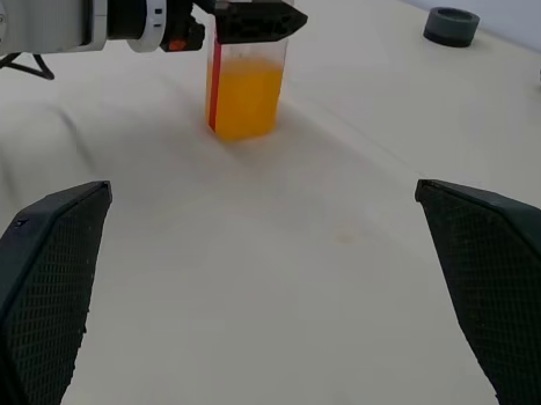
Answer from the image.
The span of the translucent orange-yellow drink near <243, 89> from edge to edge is 2 inches.
